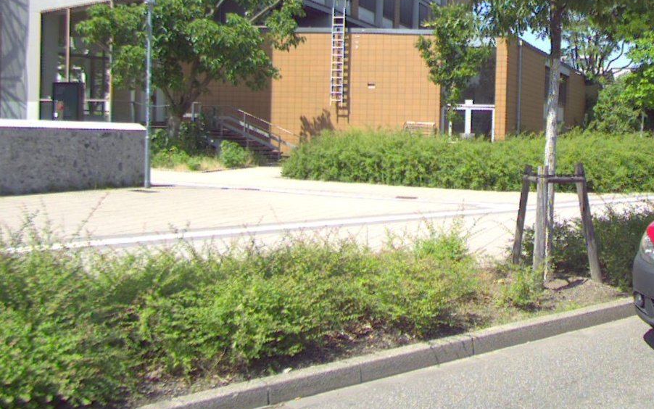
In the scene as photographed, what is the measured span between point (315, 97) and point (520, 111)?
26.4 ft

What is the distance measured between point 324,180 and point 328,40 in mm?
9807

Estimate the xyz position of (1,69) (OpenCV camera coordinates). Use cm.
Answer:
(-1263, -512, 2973)

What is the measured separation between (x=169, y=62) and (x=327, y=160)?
312 inches

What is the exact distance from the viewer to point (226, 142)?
24.7 m

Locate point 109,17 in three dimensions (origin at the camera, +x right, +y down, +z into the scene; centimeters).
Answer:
(-699, -587, 2405)

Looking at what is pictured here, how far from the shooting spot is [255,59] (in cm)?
2386

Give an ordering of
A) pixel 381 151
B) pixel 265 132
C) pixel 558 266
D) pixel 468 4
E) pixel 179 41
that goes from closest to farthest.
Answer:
pixel 468 4 < pixel 558 266 < pixel 381 151 < pixel 179 41 < pixel 265 132

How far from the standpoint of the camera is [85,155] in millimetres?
15017

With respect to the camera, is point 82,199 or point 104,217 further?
point 82,199

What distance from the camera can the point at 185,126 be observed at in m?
27.2

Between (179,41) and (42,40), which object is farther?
(42,40)

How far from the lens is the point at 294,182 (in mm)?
19040

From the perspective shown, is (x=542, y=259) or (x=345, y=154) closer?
(x=542, y=259)

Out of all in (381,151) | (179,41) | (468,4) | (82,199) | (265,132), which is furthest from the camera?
(265,132)

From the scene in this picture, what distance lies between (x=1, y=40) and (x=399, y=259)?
89.0 feet

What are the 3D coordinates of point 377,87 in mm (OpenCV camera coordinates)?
(1936, -4322, 27347)

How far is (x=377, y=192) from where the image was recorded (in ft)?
55.5

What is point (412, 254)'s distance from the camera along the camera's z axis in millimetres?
7289

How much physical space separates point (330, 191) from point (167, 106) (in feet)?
35.7

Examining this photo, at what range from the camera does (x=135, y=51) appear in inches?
935

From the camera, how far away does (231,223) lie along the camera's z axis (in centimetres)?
1061

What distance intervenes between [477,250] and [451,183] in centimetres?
1005
